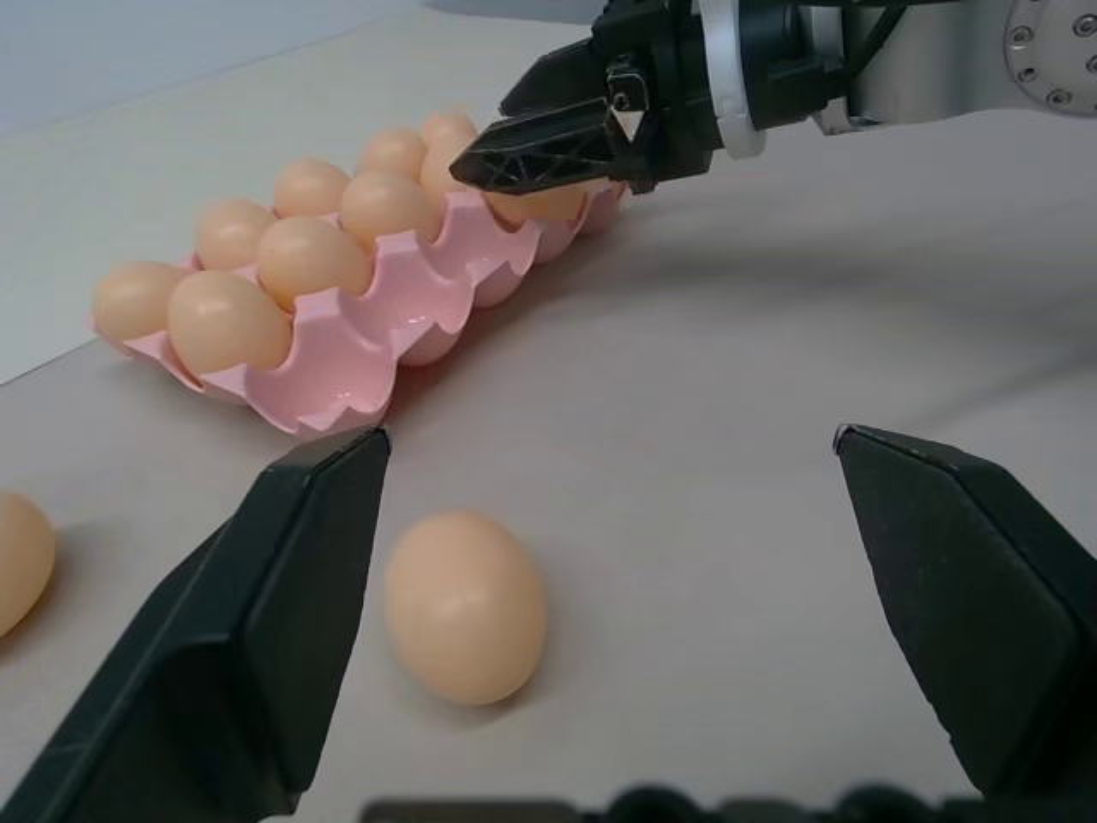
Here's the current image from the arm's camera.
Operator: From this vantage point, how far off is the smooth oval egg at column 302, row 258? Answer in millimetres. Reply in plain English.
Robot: Measured from the camera, the smooth oval egg at column 302, row 258 is 255 millimetres away.
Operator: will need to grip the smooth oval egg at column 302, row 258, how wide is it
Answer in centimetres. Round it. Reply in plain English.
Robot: Edge to edge, the smooth oval egg at column 302, row 258 spans 4 centimetres.
